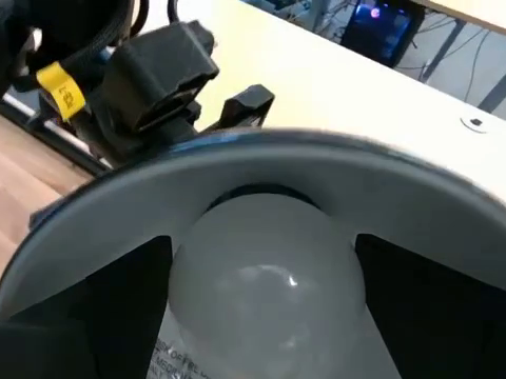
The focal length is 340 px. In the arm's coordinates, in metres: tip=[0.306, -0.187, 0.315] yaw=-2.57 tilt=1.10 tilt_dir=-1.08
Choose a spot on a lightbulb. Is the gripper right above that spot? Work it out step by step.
Lightbulb: pixel (259, 284)
Spot straight below the gripper: below the image
Gap right in the image ≈ -0.005 m
Gap up in the image ≈ -0.017 m (measured in the arm's xy plane; from this camera angle, the point appears above the landing spot)
Image right, in the arm's axes = (cos(yaw), sin(yaw)) = (cos(-2.57), sin(-2.57)) = (-0.841, -0.541)
Image up, in the arm's axes = (-sin(yaw), cos(yaw)) = (0.541, -0.841)
Move = gap right × image right + gap up × image up = -0.005 × (-0.841, -0.541) + (-0.017) × (0.541, -0.841) = (-0.005, 0.017) m
Goal = tip + move = (0.306, -0.187) + (-0.005, 0.017) = (0.301, -0.170) m
Distance to move = √((-0.005)² + 0.017²) = 0.018 m
Lined up (within 0.02 m)? 0.018 < 0.02, so yes
